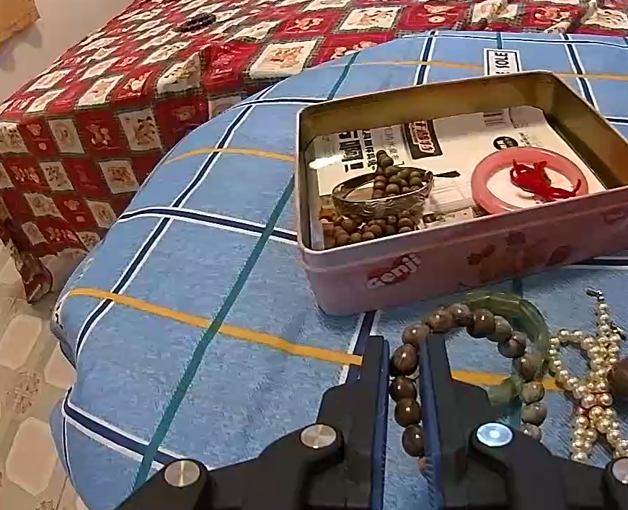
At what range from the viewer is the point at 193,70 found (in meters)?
0.611

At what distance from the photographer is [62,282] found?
127.2cm

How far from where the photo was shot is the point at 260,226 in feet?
0.959

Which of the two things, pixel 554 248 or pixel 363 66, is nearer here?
pixel 554 248

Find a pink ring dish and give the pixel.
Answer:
(528, 181)

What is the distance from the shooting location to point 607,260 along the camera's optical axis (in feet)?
0.701

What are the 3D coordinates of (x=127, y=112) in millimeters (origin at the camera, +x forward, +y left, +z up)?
(649, 309, 221)

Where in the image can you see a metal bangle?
[384, 195]

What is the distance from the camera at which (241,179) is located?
33.0 centimetres

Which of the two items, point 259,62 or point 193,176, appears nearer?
point 193,176

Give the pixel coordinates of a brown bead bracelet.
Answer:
(460,314)

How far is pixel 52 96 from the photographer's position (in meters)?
0.742

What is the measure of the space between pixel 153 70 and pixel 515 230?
64.1cm

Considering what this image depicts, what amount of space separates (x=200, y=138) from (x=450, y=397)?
1.190 ft

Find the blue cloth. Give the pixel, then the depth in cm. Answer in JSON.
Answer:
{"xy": [179, 285], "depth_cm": 26.1}

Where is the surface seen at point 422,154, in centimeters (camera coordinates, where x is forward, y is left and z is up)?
(31.5, -7.9, 7.4)

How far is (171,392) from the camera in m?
0.207

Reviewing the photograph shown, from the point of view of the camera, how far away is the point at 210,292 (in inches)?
10.05

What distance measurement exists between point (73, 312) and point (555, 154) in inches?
13.52

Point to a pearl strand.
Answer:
(593, 386)

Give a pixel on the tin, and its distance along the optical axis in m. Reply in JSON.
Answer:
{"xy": [471, 242], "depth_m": 0.203}

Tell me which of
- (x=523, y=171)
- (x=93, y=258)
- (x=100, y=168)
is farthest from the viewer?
(x=100, y=168)

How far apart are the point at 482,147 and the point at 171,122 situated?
0.505 metres
